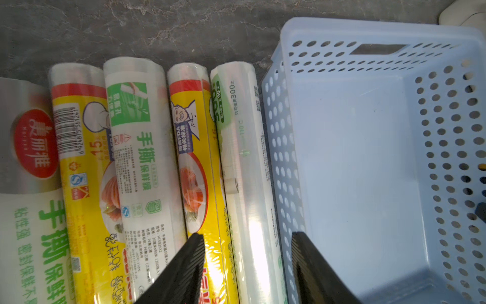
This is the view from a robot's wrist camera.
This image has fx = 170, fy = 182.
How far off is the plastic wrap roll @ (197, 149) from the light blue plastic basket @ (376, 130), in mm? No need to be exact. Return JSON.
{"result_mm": 253}

